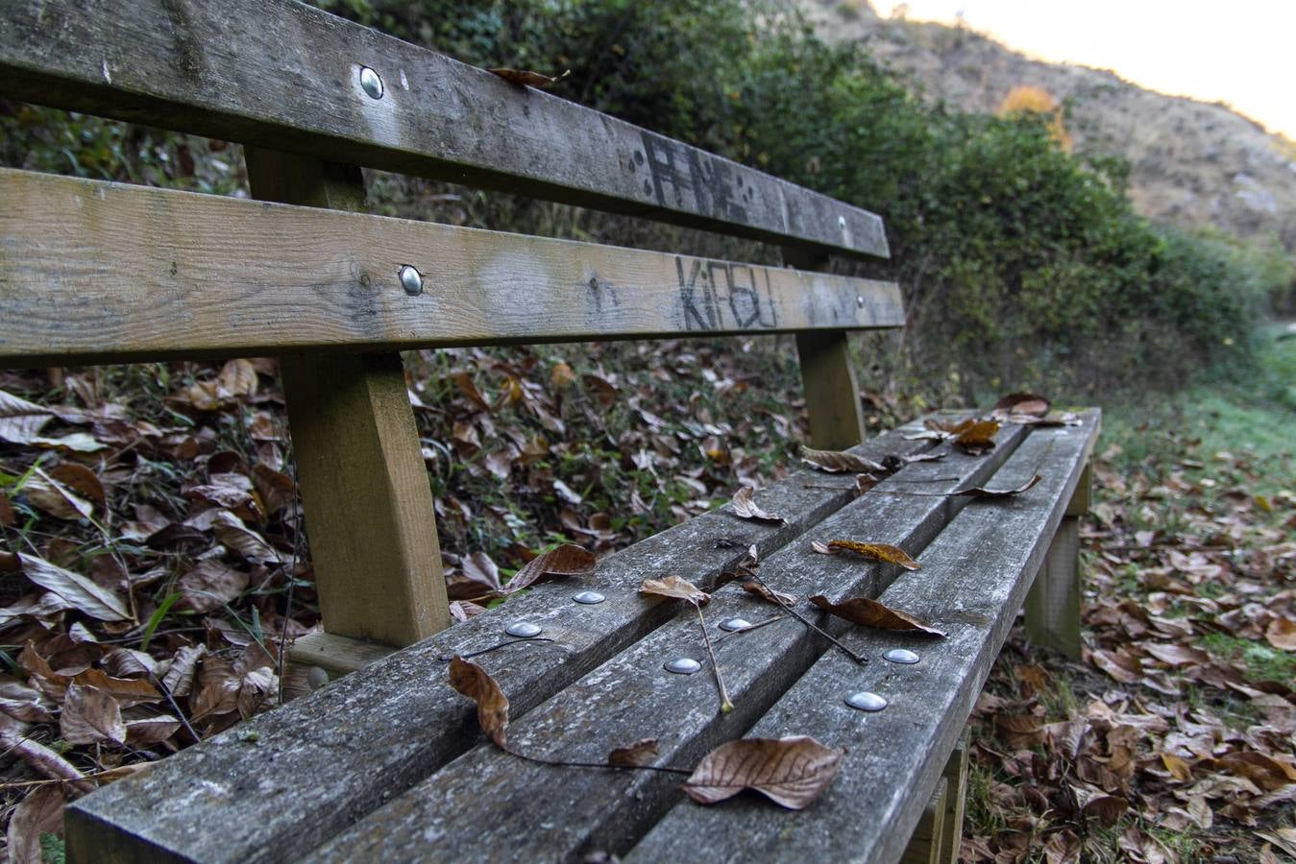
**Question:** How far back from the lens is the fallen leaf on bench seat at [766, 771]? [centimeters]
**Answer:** Around 59 cm.

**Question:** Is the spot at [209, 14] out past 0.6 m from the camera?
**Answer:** Yes

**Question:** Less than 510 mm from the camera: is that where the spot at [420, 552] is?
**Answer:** No

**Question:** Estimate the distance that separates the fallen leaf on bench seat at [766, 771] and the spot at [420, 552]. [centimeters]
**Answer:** Looks like 36 cm.

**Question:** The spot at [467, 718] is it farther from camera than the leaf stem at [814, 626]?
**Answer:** No

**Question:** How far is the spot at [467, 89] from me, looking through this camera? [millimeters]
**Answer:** Looks like 903 mm.

